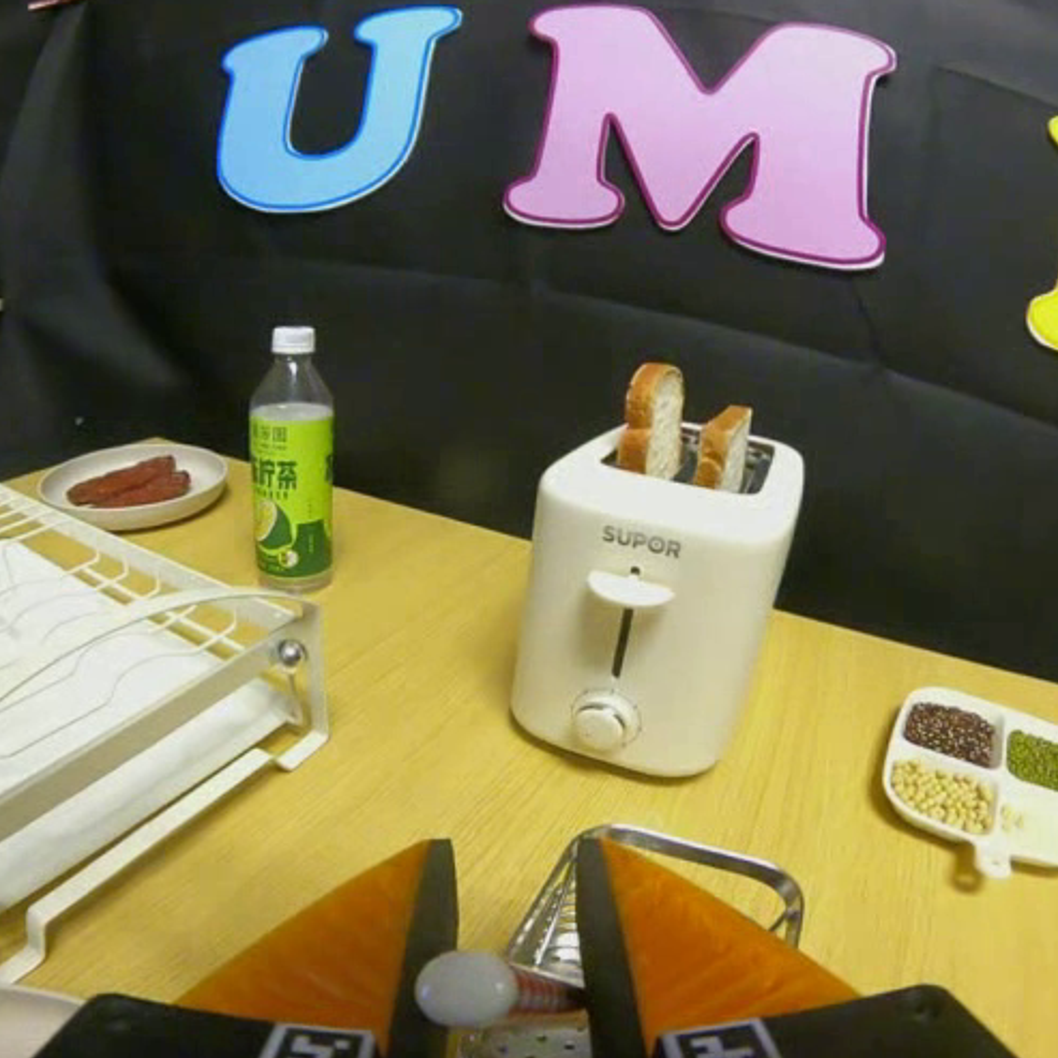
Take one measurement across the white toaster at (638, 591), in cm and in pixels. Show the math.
Real span ~ 11.6 cm
Opposite edges: (530, 570), (768, 618)
Apparent span = sqrt((768 - 530)**2 + (618 - 570)**2) = 243 px
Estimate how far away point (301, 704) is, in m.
0.37
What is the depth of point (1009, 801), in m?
0.31
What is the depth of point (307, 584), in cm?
50.5
